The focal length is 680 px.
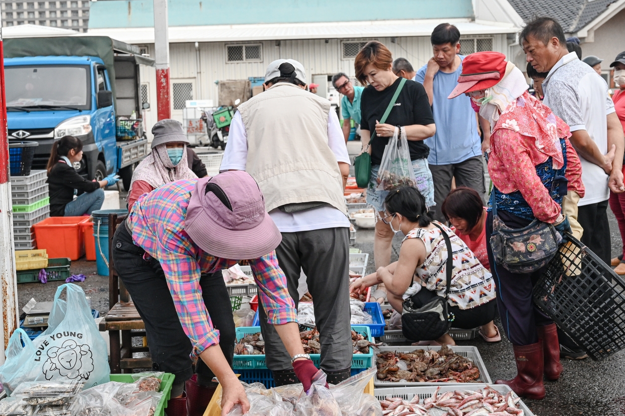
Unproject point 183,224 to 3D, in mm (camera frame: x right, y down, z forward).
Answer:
(-517, 65, 2712)

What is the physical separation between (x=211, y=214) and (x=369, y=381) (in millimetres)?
1078

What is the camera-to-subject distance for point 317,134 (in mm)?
3507

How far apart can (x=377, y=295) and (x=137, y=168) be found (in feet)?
7.16

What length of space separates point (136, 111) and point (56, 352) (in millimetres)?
12831

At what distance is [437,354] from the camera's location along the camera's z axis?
14.7 ft

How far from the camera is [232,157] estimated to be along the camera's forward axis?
141 inches

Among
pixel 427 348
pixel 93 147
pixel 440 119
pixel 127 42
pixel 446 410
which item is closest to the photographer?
pixel 446 410

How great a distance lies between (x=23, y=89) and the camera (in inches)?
470

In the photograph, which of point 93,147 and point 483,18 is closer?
point 93,147

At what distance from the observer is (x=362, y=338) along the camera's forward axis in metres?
4.35

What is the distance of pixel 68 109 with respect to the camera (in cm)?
1168

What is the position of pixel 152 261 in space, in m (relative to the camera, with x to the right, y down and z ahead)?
(-0.75, 0.25, 3.16)

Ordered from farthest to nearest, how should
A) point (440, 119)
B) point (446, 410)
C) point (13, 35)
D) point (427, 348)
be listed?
point (13, 35) > point (440, 119) > point (427, 348) > point (446, 410)

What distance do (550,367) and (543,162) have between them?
1.39 m

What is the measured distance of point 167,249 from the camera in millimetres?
2720

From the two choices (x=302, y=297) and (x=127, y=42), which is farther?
(x=127, y=42)

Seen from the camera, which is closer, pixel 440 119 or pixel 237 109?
pixel 237 109

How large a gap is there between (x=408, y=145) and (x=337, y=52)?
21.8 metres

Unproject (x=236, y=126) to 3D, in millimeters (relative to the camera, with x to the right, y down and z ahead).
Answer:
(-400, -433, 3598)

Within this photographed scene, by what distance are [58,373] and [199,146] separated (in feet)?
63.0

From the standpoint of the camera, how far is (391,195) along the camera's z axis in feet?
15.8

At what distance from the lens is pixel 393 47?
2695cm
